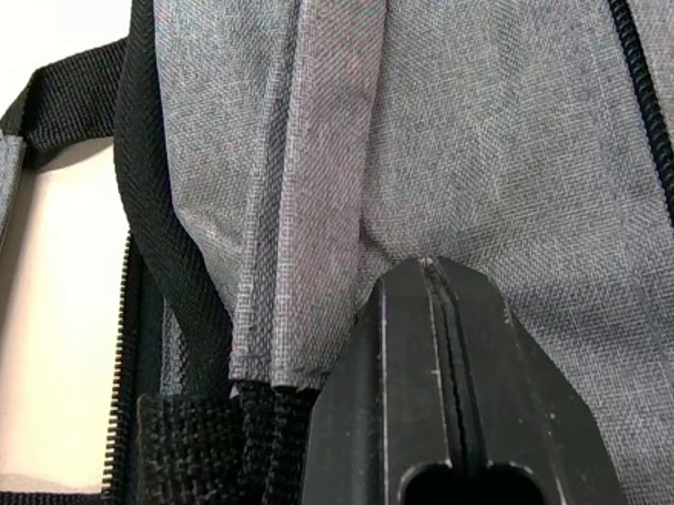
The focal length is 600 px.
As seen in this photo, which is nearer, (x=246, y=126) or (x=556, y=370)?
(x=556, y=370)

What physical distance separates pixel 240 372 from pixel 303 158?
3.3 centimetres

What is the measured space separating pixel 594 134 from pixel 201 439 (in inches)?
2.92

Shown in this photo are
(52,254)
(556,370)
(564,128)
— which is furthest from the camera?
(52,254)

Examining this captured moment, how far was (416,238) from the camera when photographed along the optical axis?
0.099 m

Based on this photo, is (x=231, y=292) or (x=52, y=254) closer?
(x=231, y=292)

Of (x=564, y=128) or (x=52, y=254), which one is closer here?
(x=564, y=128)

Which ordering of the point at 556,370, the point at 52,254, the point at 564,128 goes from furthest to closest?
the point at 52,254
the point at 564,128
the point at 556,370

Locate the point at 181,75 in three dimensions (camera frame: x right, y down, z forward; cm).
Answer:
(-3.0, -3.4, 11.6)

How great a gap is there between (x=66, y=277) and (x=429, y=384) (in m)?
0.102

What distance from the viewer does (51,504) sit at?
115mm

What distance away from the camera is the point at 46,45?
18.1cm

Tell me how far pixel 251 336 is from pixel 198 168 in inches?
1.52

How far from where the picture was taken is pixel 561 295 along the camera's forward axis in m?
0.088

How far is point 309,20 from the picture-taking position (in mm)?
98

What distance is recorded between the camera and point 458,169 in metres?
0.100

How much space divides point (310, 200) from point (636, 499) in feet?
0.198

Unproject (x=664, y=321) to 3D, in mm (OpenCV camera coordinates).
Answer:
(46, 10, 82)

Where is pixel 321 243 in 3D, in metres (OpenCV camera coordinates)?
(-0.002, -0.001, 0.091)

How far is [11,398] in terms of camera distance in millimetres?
129

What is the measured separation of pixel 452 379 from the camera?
66mm

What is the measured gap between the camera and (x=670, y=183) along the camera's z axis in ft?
0.280

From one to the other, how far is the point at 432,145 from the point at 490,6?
0.028 metres
